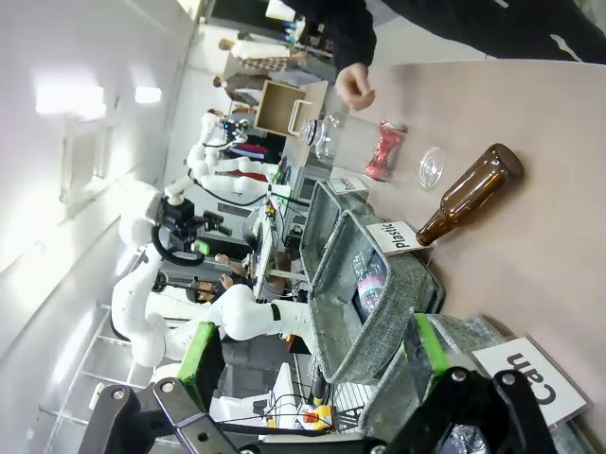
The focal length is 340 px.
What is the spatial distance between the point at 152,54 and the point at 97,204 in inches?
86.25

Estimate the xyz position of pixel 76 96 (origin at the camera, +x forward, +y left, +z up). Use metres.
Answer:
(2.299, 1.926, 1.175)

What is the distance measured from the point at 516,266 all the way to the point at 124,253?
4.726m

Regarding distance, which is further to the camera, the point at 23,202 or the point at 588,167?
the point at 23,202

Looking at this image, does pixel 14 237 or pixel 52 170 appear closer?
pixel 14 237

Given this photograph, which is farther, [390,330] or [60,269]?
[60,269]

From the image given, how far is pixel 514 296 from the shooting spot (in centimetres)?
32.9

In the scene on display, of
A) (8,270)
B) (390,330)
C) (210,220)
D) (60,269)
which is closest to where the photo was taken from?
(390,330)

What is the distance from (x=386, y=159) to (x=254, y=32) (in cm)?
593.6

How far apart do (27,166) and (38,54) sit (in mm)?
809

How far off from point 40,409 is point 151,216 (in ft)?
9.071

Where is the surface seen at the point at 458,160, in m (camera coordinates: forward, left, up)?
(0.476, -0.234, 0.112)

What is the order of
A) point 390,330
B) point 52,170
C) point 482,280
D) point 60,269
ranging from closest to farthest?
point 482,280 → point 390,330 → point 52,170 → point 60,269

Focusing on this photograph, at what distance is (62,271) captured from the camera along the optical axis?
2.548m

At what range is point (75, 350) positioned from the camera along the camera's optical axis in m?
2.822

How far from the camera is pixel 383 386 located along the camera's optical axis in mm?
405

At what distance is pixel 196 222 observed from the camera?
81.4 cm

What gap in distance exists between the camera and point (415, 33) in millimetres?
2441

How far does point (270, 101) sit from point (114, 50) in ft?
5.993

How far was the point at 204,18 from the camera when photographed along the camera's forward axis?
522.1 centimetres

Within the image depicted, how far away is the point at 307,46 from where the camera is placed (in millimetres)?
4731

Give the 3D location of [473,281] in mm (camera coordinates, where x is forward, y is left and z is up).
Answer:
(403, -218, -60)

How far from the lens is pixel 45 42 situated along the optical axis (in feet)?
5.420
